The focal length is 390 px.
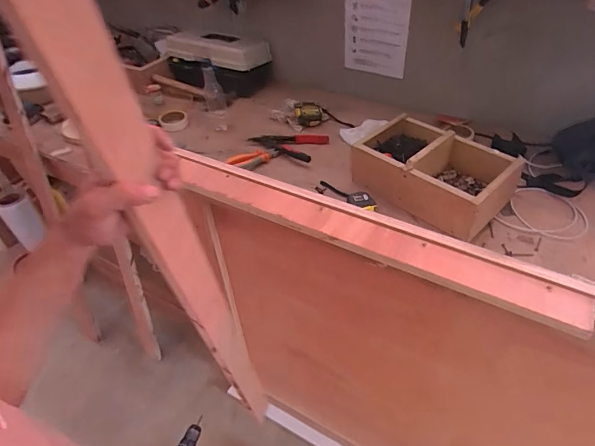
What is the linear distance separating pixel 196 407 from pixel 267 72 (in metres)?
1.194

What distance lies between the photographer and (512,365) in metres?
0.685

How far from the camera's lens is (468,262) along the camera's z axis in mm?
573

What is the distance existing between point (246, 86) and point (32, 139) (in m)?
0.670

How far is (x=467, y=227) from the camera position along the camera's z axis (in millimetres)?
813

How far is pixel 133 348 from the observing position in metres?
1.718

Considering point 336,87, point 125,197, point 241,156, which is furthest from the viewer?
point 336,87

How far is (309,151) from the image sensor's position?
3.808 ft

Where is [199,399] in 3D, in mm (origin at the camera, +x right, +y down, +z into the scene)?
(-346, 633, 1434)

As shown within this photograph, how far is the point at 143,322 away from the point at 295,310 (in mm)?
746

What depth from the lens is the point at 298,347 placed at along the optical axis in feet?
3.531

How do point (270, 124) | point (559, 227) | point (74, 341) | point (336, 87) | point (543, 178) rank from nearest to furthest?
point (559, 227)
point (543, 178)
point (270, 124)
point (336, 87)
point (74, 341)

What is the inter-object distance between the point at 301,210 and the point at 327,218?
0.052m

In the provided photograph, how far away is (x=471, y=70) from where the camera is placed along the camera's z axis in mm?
1056

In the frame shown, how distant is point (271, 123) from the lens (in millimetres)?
1280

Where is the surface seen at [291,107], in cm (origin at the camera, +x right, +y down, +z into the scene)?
(-1.5, -37.4, 126.4)

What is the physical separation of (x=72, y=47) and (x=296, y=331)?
2.771ft

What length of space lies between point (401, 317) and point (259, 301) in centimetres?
43.4

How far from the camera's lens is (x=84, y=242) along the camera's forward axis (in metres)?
0.417

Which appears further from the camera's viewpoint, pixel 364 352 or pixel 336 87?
pixel 336 87

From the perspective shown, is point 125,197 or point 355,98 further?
point 355,98

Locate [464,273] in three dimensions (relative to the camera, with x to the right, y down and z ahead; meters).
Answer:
(0.250, 0.075, 0.559)

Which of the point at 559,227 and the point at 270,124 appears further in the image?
the point at 270,124
